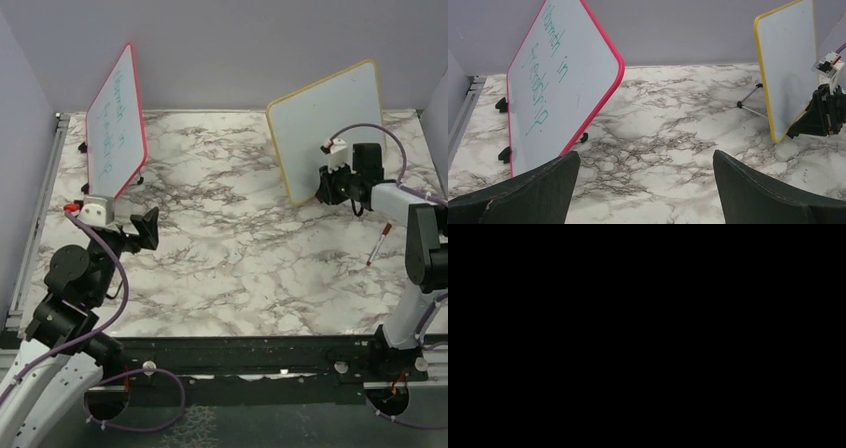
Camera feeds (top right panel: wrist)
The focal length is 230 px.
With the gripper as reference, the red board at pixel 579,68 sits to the left.
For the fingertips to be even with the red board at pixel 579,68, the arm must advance 18.9 centimeters.
